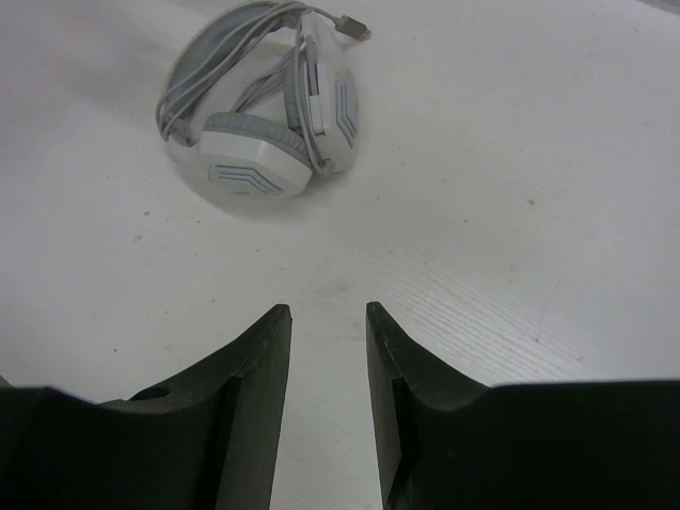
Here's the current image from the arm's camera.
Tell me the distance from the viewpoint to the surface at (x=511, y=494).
It's about 3.0 cm away.

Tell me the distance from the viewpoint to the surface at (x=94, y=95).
It's about 49.5 cm away.

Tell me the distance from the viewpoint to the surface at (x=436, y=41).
It's about 46.8 cm away.

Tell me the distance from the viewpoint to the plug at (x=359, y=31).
It's about 47.0 cm away.

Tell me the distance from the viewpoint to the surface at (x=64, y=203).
It's about 45.7 cm away.

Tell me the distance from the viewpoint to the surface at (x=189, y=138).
It's about 43.9 cm away.

